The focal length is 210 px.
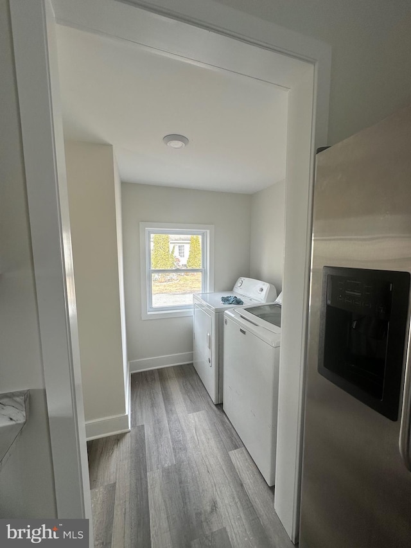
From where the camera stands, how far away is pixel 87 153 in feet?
5.19

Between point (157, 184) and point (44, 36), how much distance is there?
2079 mm

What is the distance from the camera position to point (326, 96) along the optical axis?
0.90 meters

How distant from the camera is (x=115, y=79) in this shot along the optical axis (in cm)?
101

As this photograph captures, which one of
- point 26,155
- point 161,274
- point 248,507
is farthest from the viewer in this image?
point 161,274

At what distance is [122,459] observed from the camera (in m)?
1.62

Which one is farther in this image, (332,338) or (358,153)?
(332,338)

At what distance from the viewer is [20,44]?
571 millimetres

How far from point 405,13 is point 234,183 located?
175 cm

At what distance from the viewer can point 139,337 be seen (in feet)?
9.05

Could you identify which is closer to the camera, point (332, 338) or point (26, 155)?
point (26, 155)

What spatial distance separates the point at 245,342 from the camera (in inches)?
63.0

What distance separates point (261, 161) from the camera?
1.93m

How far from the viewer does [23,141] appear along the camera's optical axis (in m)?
0.59

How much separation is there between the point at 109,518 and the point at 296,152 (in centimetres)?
224

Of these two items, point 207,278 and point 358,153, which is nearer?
point 358,153

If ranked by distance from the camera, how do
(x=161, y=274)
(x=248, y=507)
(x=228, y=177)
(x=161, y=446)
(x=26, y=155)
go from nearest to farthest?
(x=26, y=155)
(x=248, y=507)
(x=161, y=446)
(x=228, y=177)
(x=161, y=274)

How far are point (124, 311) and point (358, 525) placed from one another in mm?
2335

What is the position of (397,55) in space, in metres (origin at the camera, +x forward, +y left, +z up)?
(0.94, -0.85, 0.96)

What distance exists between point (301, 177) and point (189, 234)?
6.87ft

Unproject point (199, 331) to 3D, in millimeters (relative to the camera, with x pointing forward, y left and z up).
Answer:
(2557, 73, -682)

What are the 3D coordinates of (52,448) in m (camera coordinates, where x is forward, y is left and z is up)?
(0.69, 0.49, -0.56)

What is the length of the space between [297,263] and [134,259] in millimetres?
2110
